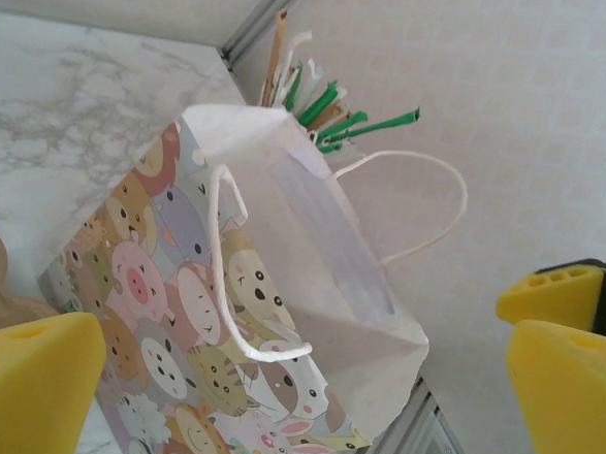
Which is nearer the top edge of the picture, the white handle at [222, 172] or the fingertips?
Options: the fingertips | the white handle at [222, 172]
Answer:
the white handle at [222, 172]
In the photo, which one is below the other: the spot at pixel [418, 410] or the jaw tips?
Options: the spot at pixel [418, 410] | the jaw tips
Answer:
the spot at pixel [418, 410]
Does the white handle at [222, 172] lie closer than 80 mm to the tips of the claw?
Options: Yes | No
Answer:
No
